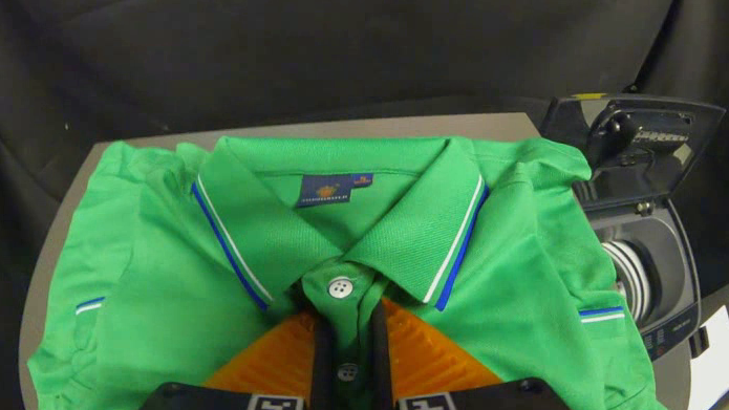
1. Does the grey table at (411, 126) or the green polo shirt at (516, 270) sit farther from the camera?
grey table
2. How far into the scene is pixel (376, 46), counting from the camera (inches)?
23.8
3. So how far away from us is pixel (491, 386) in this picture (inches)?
2.8
